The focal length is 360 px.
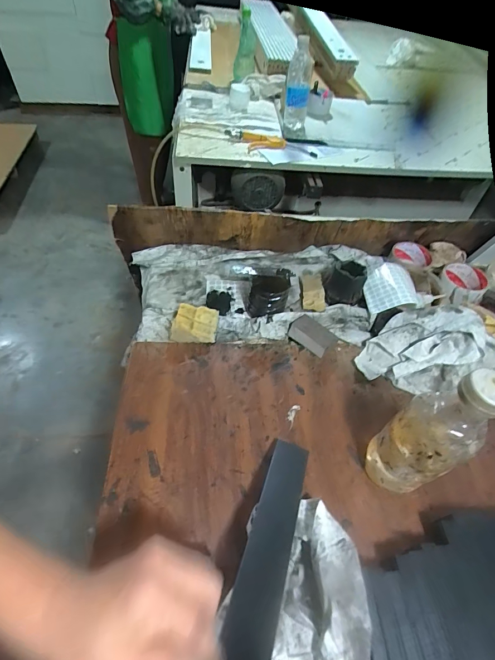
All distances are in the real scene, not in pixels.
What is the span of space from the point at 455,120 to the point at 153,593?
1431mm

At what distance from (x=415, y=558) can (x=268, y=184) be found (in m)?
0.894

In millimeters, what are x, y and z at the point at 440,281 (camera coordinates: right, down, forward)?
(350, -88, 652)

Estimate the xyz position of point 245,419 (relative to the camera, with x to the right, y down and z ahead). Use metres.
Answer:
(-0.003, 0.121, 0.484)

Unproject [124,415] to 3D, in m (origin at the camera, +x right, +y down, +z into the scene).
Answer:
(-0.163, 0.112, 0.475)

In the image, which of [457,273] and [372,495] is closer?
[372,495]

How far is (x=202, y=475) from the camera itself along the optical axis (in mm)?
432

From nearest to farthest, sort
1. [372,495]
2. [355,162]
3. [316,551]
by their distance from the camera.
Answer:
[316,551] < [372,495] < [355,162]

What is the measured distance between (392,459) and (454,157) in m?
0.964

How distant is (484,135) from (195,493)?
1281mm

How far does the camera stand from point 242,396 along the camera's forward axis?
1.655 ft

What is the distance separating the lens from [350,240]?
27.42 inches

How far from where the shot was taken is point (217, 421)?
476mm

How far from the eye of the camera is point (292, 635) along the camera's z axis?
316 mm

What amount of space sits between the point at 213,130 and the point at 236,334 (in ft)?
2.140

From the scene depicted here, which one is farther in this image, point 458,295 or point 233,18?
point 233,18

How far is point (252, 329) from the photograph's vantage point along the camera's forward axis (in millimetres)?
580

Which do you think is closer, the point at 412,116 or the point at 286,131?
the point at 286,131

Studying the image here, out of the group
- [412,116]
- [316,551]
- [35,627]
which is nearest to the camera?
[35,627]

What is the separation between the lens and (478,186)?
138.0cm

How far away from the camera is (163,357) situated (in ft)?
1.751

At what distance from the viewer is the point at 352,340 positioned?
589 mm

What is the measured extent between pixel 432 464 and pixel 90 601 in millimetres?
304
